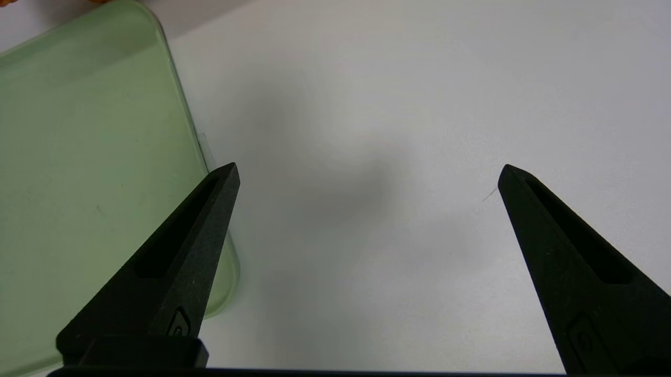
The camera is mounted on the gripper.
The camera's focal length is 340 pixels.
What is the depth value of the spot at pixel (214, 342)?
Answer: 27.3 centimeters.
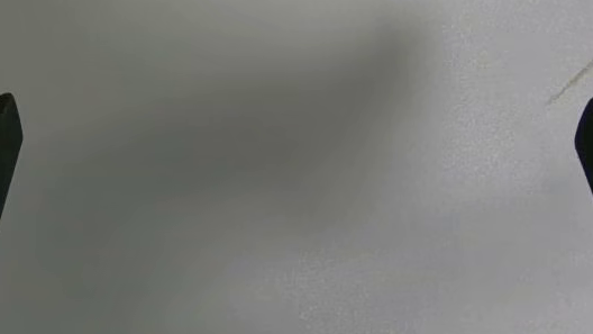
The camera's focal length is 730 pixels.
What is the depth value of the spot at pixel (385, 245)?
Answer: 20.4 centimeters.
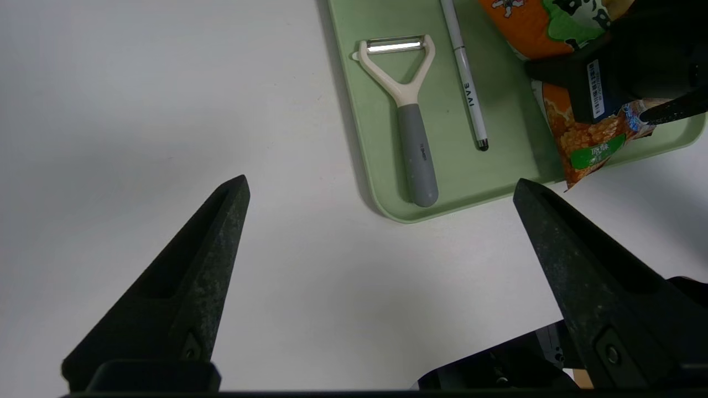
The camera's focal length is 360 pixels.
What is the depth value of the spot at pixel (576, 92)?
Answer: 26.4 centimeters.
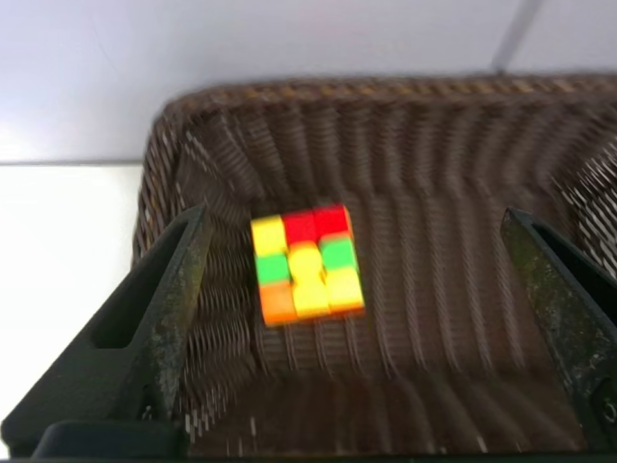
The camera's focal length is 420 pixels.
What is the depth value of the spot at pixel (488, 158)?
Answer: 26.5 centimeters.
